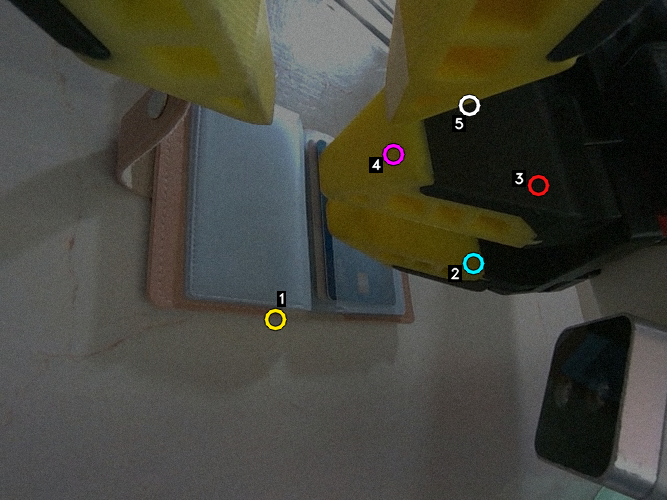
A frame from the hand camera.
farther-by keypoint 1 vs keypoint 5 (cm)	6.9
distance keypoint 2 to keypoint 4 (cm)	6.9
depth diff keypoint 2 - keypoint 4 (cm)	4.9
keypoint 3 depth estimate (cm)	10.5
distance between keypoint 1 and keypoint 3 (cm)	11.7
